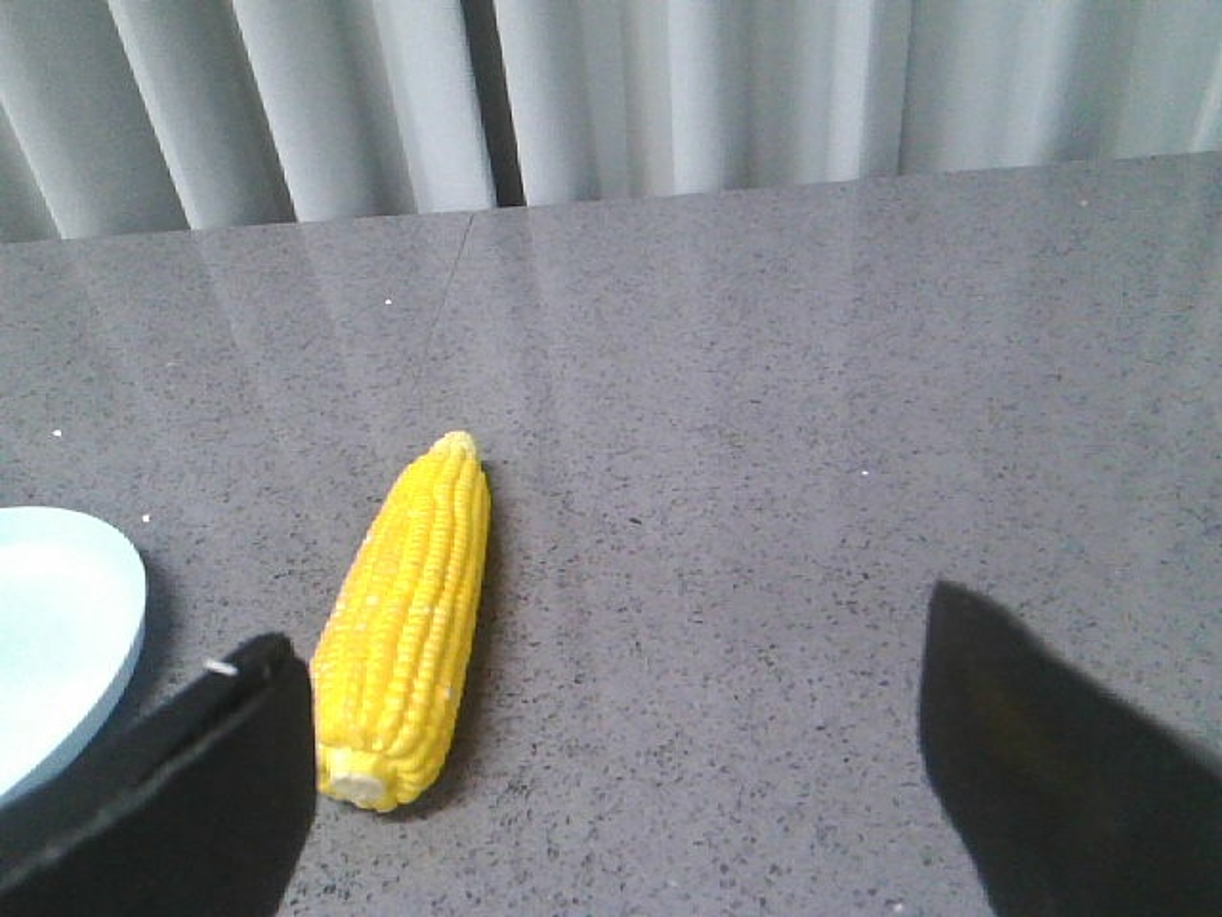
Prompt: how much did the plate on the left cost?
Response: Can't tell from a photo

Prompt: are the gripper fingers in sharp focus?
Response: No, the dark fingers at the bottom look blurry, especially the right one.

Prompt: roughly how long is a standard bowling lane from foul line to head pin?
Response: It's about 60 feet, or roughly 18.3 m.

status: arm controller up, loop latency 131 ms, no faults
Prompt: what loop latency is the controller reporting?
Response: 131 ms

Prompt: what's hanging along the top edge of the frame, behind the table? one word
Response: Curtain

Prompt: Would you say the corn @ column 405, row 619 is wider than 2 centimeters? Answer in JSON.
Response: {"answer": true}

